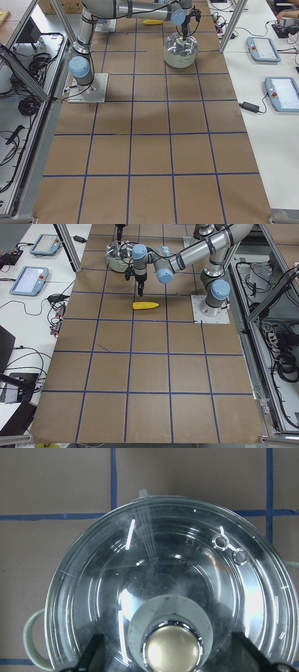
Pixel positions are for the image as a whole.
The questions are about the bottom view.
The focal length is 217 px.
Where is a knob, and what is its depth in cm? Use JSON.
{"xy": [172, 646], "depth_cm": 14.9}
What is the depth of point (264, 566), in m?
0.21
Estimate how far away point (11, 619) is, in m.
0.36
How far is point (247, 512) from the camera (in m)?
0.34
